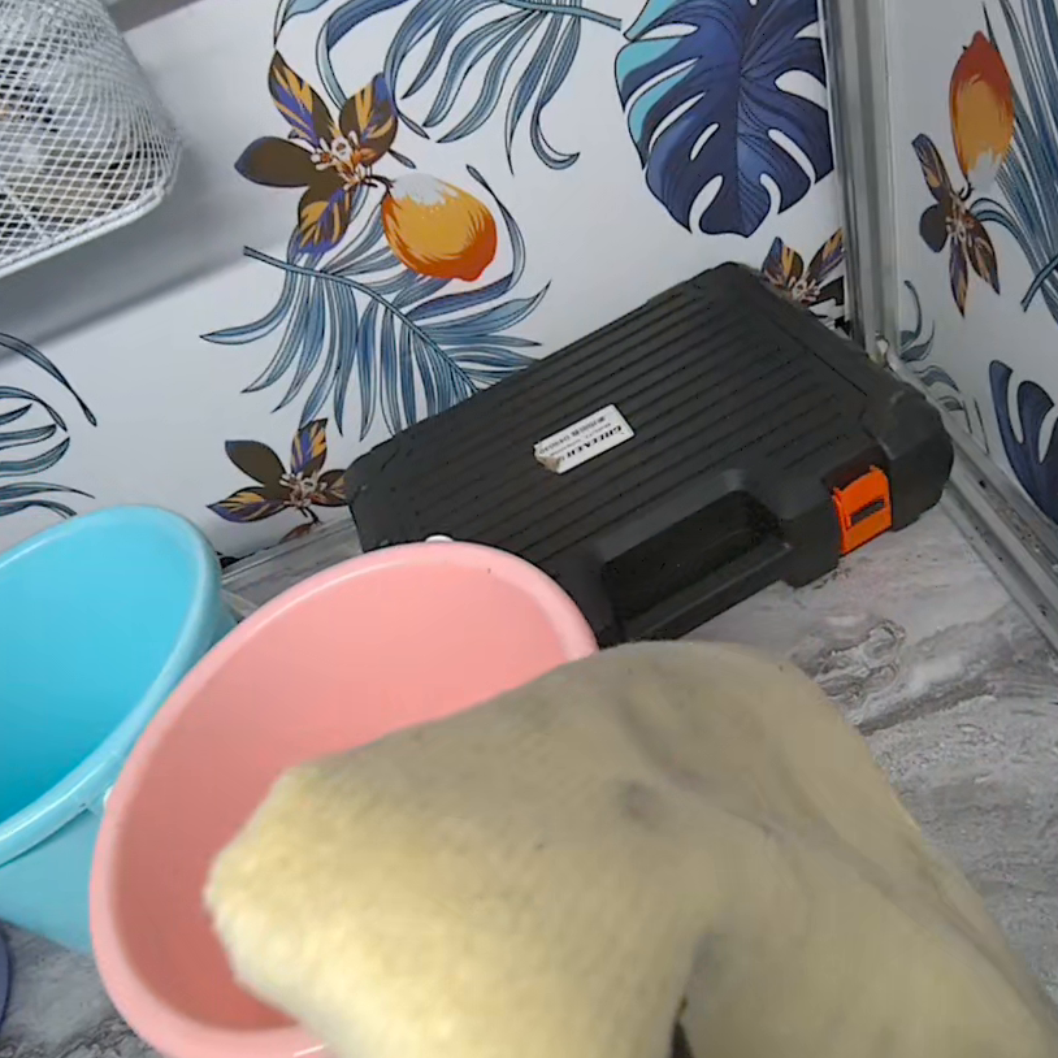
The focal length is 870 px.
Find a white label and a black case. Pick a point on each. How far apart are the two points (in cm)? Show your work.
White label: pixel (589, 436), depth ≈ 62.0 cm
Black case: pixel (763, 413), depth ≈ 58.5 cm
Gap across the image ≈ 11.9 cm
Depth gap = 62.0 - 58.5 = 3.5 cm
Straight-line distance = sqrt(gap across the image^2 + depth gap^2) = sqrt(11.9^2 + 3.5^2) = 12.4 cm
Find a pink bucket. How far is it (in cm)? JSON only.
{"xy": [433, 625], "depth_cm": 43.0}
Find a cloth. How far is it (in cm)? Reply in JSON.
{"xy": [477, 858], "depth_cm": 7.5}
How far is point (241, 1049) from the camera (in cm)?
28.1
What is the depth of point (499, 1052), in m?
0.07
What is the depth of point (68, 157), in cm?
46.4
